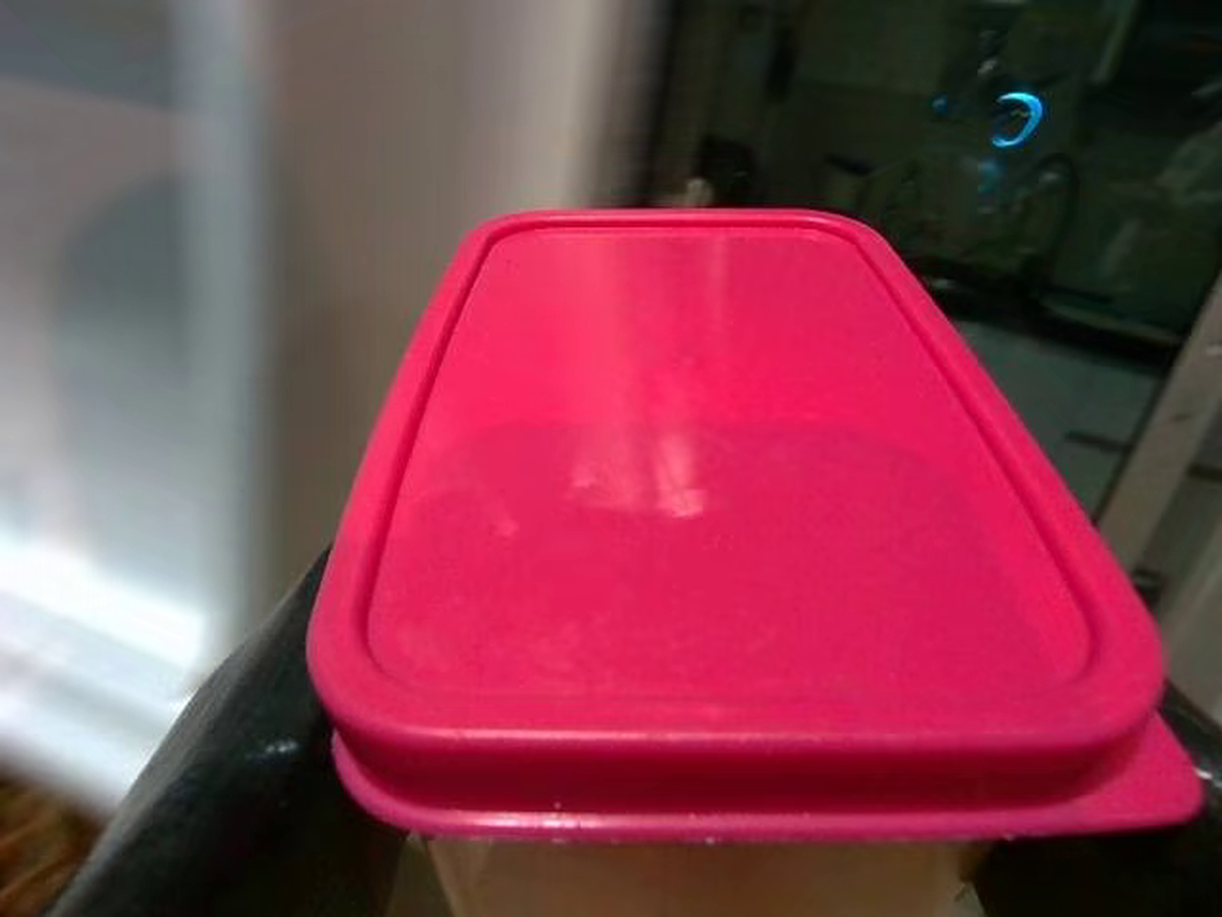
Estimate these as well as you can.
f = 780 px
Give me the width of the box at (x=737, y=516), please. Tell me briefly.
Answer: The box at (x=737, y=516) is approximately 60 mm in width.
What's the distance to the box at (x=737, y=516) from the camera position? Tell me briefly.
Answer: The box at (x=737, y=516) lies at roughly 63 mm from the camera.
